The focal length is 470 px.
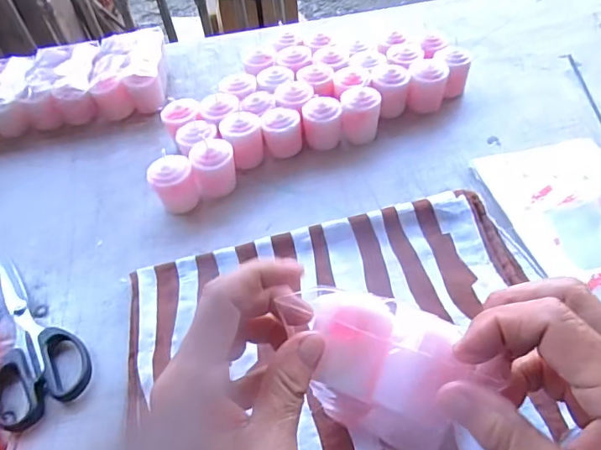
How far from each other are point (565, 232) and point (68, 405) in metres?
0.37

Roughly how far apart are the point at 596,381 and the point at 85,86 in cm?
48.1

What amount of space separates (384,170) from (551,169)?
0.14 metres

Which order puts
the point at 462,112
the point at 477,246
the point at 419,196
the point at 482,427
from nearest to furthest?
1. the point at 482,427
2. the point at 477,246
3. the point at 419,196
4. the point at 462,112

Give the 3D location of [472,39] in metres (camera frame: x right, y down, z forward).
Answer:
(0.202, -0.217, 0.547)

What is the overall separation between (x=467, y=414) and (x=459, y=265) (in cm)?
17.8

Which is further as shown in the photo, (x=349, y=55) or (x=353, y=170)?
(x=349, y=55)

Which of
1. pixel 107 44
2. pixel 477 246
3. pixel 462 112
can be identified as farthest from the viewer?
pixel 107 44

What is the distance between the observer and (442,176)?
0.41 m

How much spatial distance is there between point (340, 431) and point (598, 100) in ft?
1.34

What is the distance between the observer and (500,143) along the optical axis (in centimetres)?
42.8

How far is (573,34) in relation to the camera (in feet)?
1.74

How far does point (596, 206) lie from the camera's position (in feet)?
1.19

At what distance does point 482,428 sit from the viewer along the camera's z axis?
0.17m

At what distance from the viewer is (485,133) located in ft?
1.44

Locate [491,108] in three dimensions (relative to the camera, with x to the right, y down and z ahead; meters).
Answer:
(0.189, -0.115, 0.464)

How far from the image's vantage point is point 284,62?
18.40 inches

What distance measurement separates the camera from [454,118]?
0.46 metres

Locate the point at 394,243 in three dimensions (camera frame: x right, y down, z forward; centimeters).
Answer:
(7.2, 1.4, 35.6)

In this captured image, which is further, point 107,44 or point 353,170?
point 107,44

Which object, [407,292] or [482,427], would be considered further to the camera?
[407,292]

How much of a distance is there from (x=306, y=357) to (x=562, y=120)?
1.257 feet

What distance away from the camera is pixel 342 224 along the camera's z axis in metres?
0.36
